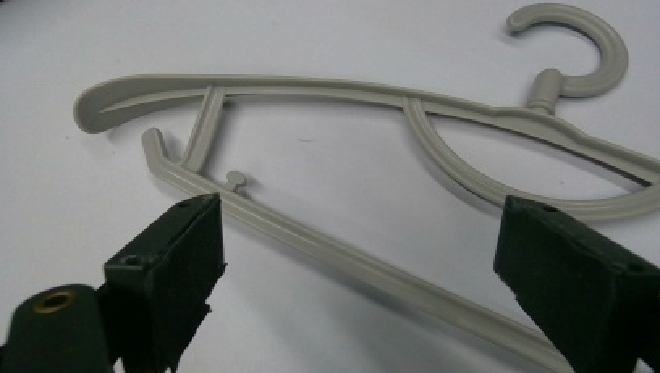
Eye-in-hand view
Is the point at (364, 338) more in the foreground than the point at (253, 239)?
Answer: Yes.
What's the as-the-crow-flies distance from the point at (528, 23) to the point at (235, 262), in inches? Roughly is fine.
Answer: 8
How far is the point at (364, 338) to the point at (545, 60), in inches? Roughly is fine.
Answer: 7
